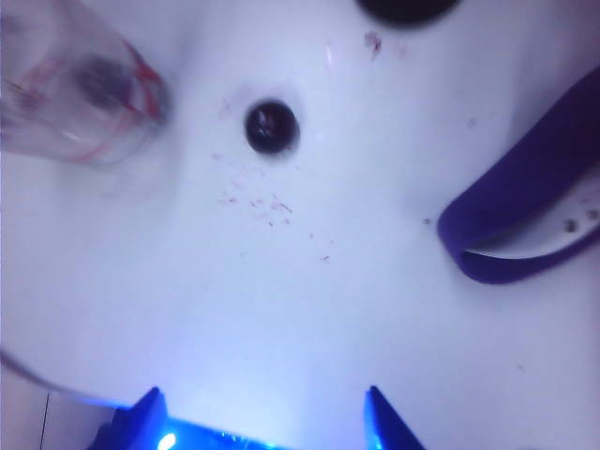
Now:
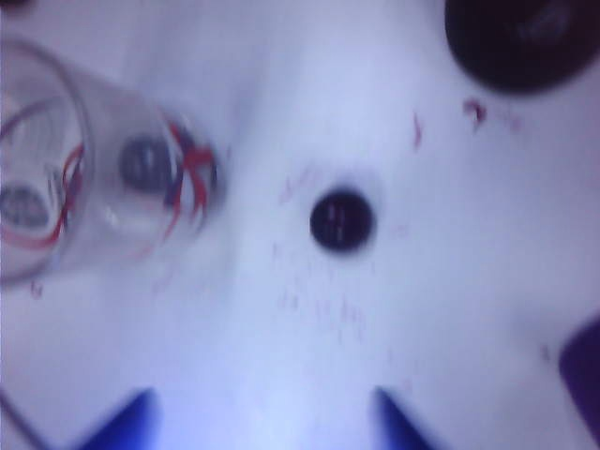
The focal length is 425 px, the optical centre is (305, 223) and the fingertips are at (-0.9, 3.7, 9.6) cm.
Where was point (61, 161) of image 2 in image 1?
[24, 74]
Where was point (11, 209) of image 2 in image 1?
out of view
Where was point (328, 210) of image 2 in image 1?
[259, 115]
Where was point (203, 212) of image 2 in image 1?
[152, 124]
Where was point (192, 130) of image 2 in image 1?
[143, 56]
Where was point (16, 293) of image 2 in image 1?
out of view
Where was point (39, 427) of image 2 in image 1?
out of view
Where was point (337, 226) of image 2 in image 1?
[267, 129]
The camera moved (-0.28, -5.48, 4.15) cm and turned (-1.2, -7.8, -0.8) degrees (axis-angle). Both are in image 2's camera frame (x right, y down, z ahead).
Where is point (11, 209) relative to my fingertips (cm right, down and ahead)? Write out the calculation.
Same point in image 1: out of view, so can't triangulate
Depth by eye: about 18.3 cm
Right of the camera = (x - centre x) * depth / focal length = (11 - 305) * 18.3 / 425 = -12.7 cm
Down from the camera = (y - centre y) * depth / focal length = (209 - 223) * 18.3 / 425 = -0.6 cm
Offset = (right, down, depth) - fingertips = (-12.7, -0.6, 18.3) - (-0.9, 3.7, 9.6) = (-11.8, -4.3, 8.7) cm
Between the fingers? no
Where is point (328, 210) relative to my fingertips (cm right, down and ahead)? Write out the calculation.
Same point in image 1: (259, 115)
Lens distortion: small
Without the rotation = (259, 115) rotated by (1.2, 7.8, 0.8) degrees = (319, 106)
Shift in y = 106 - 210 = -104 px
Pixels from centre = 106 - 223 = -117 px
Depth = (focal length * move down - pixels from centre * move ahead) / shift = (425 * (-5.48) - (-117) * 4.15) / (-104) = (-2329 - (-485.55)) / (-104) = -1843.45 / (-104) = 17.7 cm
Right of the camera = (x - centre x) * depth / focal length = (328 - 305) * 17.7 / 425 = 1.0 cm
Down from the camera = (y - centre y) * depth / focal length = (210 - 223) * 17.7 / 425 = -0.5 cm
Offset = (right, down, depth) - fingertips = (1.0, -0.5, 17.7) - (-0.9, 3.7, 9.6) = (1.9, -4.2, 8.1) cm
Between the fingers? no
